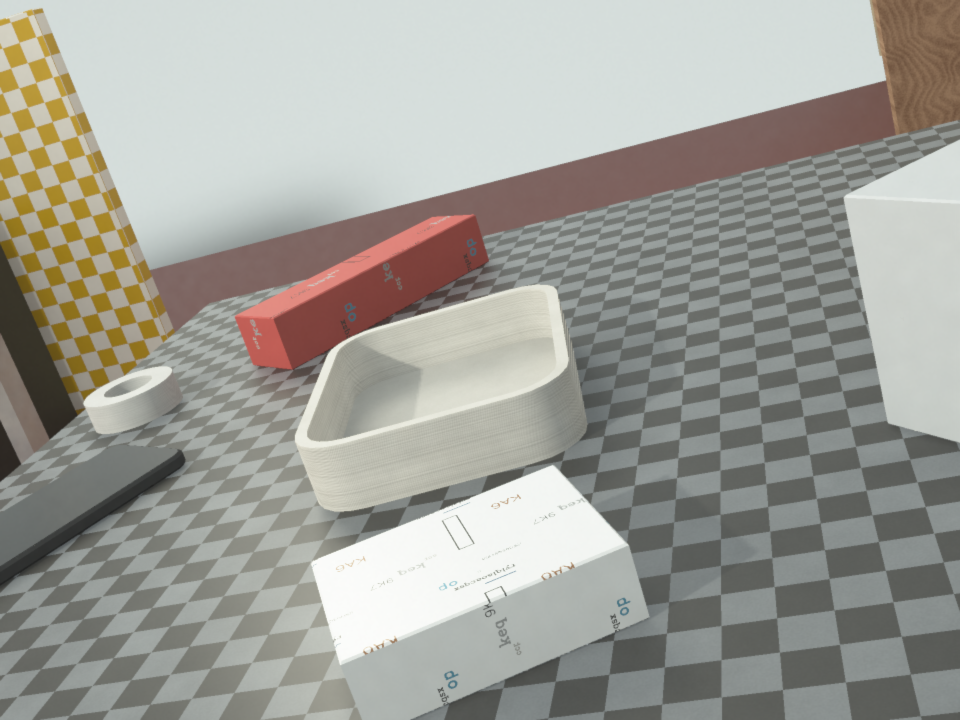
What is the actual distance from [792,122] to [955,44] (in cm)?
289.9

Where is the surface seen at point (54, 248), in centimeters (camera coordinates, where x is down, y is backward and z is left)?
(-33.4, -347.9, 127.5)

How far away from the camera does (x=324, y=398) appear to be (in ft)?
1.891

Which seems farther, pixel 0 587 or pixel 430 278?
pixel 430 278

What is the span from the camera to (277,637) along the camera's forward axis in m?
0.430

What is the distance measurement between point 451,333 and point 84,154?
9.765 feet

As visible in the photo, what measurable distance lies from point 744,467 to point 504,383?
17.7 centimetres

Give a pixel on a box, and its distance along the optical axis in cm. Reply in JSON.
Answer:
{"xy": [360, 291], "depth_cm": 76.8}

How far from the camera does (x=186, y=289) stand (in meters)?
5.119

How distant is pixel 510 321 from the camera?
0.644 metres

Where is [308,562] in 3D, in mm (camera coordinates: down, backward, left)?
(84, -479, 71)

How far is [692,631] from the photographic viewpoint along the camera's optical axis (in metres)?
0.358

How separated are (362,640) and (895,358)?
21.8cm

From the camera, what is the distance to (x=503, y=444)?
0.501 metres

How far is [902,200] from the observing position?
389 mm

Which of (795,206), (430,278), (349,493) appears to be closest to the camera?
(349,493)

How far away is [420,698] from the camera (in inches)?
14.02

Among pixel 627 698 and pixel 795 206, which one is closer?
pixel 627 698
